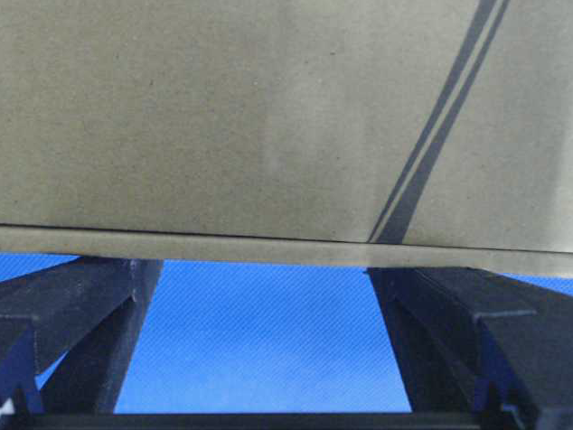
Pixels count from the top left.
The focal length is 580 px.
Q1. Depth to the spot at pixel [171, 144], please.
A. 102.1 cm
B. 12.0 cm
C. 50.0 cm
D. 24.5 cm
A1. B

Q2. Depth to the spot at pixel [530, 377], please.
A. 8.7 cm
B. 16.7 cm
A2. A

Q3. Depth to the spot at pixel [135, 291], please.
A. 14.0 cm
B. 7.3 cm
A3. A

